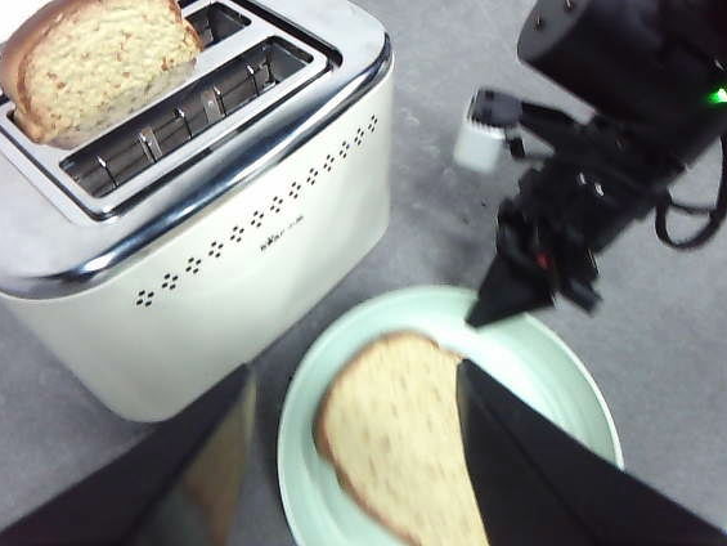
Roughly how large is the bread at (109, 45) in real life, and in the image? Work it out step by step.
Physical span ≈ 9.9 cm
Endpoints: (16, 106), (175, 2)
Apparent span = √((175 - 16)² + (106 - 2)²) = 190 px
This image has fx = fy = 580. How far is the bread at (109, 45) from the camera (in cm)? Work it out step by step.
Distance = focal length × physical span / apparent span = 580 × 9.9 / 190 = 30.2 cm
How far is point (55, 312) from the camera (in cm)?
25.7
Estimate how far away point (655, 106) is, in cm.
26.7
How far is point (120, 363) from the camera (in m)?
0.30
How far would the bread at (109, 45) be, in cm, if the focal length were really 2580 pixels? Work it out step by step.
Distance = focal length × physical span / apparent span = 2580 × 9.9 / 190 = 134.4 cm
